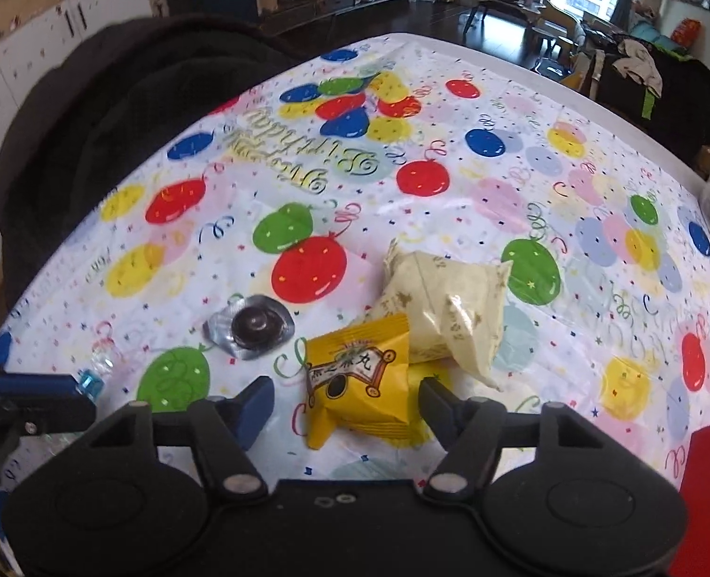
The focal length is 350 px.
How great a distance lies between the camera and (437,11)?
289.5cm

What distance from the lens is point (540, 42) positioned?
8.482ft

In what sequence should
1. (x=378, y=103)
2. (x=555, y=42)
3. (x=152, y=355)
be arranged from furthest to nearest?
(x=555, y=42), (x=378, y=103), (x=152, y=355)

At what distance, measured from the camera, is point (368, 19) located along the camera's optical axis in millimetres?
2503

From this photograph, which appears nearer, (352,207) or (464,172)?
(352,207)

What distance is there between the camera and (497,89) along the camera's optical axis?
1.145 feet

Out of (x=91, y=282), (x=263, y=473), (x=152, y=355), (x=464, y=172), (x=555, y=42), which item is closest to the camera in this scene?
(x=263, y=473)

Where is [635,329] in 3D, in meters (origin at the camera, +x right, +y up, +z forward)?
(0.198, -0.026, 0.187)

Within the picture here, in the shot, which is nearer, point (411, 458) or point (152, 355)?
point (411, 458)

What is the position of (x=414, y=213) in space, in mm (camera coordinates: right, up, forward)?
(40, 51, 231)

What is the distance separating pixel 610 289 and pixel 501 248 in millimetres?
92

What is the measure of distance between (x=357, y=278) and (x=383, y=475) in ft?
0.359

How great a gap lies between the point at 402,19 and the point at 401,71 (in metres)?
3.228

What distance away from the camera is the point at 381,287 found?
200mm

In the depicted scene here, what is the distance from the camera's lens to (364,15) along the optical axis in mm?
2590

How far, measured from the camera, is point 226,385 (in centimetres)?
16.9

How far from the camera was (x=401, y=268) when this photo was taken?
0.161m

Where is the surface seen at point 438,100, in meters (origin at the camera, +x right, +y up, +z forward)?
(0.087, 0.196, 0.320)

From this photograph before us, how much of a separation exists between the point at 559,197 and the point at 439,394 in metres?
0.225

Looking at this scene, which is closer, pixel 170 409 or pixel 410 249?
pixel 170 409

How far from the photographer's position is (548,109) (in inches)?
13.18

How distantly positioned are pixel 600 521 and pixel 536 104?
439mm

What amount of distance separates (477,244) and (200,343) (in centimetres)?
18.1
